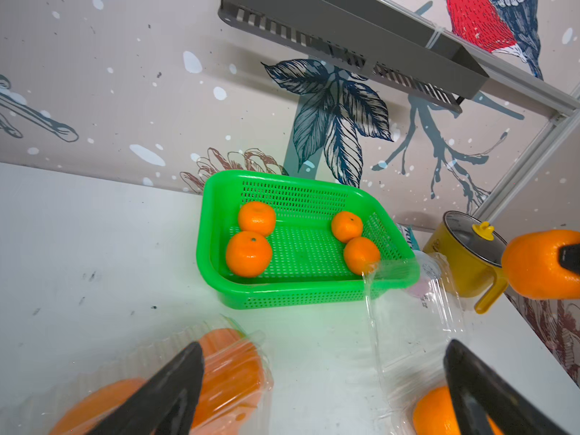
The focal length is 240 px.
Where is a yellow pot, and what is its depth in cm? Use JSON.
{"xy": [464, 239], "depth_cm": 52.4}
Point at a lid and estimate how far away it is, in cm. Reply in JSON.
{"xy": [486, 248], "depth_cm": 52.0}
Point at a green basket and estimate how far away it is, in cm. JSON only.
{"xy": [298, 245], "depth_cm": 52.2}
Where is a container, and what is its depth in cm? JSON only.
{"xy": [232, 410], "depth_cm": 18.8}
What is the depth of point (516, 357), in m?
0.493
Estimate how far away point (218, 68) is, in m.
0.451
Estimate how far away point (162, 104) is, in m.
0.465
